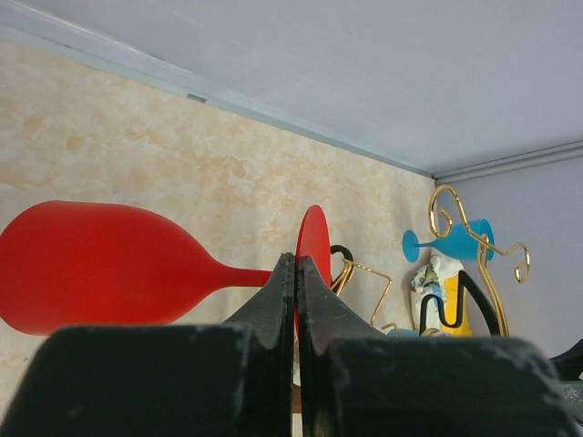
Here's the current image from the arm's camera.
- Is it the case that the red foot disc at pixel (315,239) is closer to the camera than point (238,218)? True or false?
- true
